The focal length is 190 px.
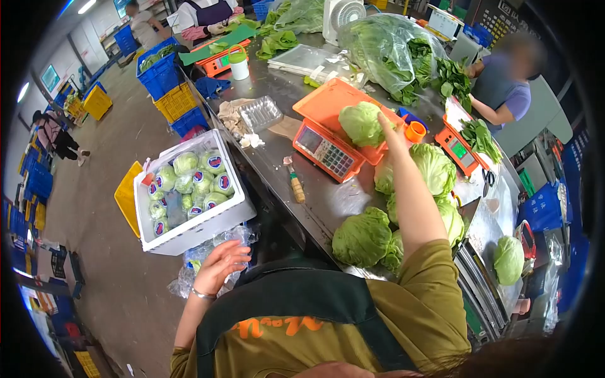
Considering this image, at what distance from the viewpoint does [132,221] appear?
1172 mm

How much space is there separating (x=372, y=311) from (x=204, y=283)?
30.8 centimetres

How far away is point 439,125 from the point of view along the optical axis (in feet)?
2.334

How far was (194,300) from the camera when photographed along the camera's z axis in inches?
11.86

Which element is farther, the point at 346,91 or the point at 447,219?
the point at 346,91

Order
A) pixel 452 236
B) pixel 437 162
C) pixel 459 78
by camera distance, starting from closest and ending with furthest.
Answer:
pixel 452 236
pixel 437 162
pixel 459 78

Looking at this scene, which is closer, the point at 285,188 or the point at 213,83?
the point at 285,188

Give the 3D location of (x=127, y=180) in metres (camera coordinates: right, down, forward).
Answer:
(-1.397, -0.084, 1.108)

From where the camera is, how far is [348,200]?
0.578 meters

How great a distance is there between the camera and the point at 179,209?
2.871ft

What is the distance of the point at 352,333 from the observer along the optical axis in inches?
7.26

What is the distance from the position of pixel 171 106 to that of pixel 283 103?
1.151 meters

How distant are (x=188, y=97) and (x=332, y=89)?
1301 millimetres

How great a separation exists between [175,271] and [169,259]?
186mm

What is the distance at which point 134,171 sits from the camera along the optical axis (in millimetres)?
1149

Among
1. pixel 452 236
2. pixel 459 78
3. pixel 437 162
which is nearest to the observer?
pixel 452 236

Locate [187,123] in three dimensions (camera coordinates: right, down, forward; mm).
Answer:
(-994, -598, 1442)

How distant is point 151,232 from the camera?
76.5 centimetres

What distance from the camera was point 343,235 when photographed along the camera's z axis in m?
0.451

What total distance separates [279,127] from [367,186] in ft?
1.200

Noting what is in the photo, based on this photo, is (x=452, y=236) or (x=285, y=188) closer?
(x=452, y=236)

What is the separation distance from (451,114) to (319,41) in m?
0.957

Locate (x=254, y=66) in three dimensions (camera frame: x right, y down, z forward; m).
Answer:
(-0.241, -0.663, 0.861)
